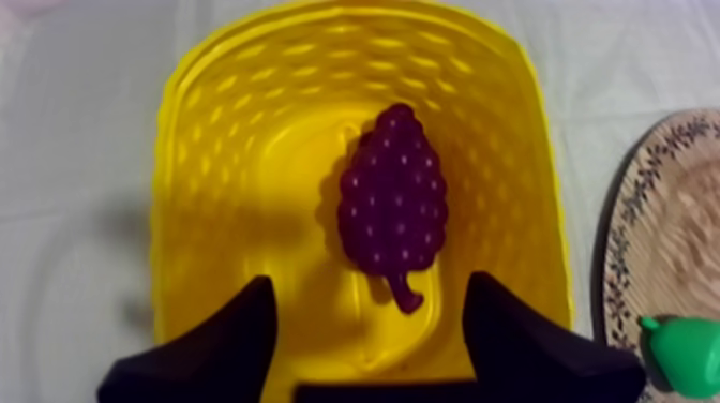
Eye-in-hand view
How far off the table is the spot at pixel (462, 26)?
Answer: 0.102 m.
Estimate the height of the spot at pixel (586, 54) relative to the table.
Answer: 0.000 m.
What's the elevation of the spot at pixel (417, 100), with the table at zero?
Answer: 0.022 m.
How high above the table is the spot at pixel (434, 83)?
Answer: 0.045 m.
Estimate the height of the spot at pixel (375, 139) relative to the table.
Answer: 0.042 m.
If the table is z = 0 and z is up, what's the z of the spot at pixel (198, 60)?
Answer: 0.109 m.
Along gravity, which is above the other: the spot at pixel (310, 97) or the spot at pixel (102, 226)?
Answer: The spot at pixel (310, 97).
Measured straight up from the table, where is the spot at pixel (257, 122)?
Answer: 0.026 m.
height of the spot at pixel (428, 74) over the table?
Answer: 0.051 m.
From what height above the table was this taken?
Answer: 0.287 m.
